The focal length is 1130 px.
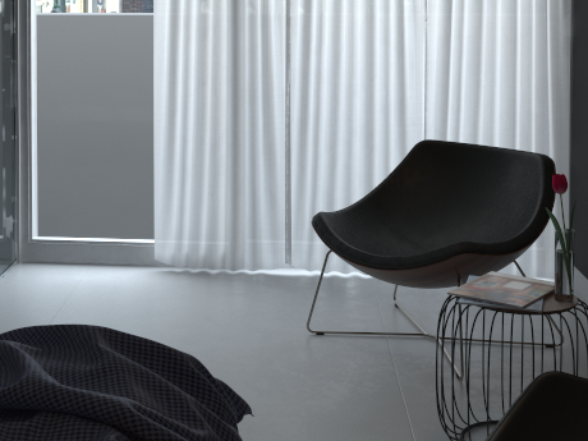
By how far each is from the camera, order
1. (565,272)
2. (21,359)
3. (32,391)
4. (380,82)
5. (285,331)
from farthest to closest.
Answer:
1. (380,82)
2. (285,331)
3. (565,272)
4. (21,359)
5. (32,391)

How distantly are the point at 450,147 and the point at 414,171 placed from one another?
0.17 m

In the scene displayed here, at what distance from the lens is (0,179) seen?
4985 millimetres

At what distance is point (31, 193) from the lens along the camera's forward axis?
5.30 meters

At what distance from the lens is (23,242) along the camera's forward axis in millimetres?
5344

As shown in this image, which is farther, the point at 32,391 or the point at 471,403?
the point at 471,403

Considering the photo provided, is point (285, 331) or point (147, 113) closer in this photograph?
point (285, 331)

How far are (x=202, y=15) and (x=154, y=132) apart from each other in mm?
584

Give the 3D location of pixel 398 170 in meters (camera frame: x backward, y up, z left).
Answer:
(-4.68, 0.21, -0.42)

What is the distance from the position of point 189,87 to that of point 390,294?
49.7 inches

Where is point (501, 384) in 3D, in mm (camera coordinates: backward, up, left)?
(-3701, -487, -625)

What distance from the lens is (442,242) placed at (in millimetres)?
4511

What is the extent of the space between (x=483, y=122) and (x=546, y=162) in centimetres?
88

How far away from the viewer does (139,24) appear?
17.0 feet

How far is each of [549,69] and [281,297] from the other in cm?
155

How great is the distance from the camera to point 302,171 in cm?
517

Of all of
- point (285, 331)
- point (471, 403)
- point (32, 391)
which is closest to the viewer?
point (32, 391)

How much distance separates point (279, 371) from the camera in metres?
4.03

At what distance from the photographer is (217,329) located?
4.46 metres

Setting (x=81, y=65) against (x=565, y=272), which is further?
(x=81, y=65)

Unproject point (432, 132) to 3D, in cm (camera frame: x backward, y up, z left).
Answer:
(-519, 40, -62)

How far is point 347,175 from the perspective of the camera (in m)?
5.19

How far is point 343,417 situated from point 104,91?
224 centimetres
